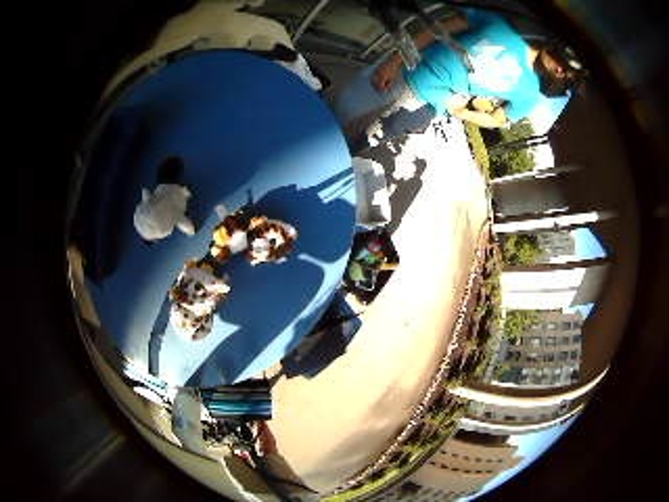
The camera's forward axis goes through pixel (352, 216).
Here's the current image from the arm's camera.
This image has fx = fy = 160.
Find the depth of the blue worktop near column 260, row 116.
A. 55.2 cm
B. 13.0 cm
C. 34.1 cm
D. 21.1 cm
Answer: C. 34.1 cm
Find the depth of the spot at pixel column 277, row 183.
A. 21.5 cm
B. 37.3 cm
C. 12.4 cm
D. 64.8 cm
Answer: B. 37.3 cm
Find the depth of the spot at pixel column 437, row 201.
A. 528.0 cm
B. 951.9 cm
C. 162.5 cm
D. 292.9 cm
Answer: D. 292.9 cm
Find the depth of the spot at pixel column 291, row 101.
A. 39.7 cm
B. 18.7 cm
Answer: A. 39.7 cm
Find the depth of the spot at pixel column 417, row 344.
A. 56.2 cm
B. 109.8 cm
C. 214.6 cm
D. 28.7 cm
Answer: C. 214.6 cm
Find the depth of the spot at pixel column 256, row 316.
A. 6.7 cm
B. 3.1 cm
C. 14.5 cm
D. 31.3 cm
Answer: D. 31.3 cm
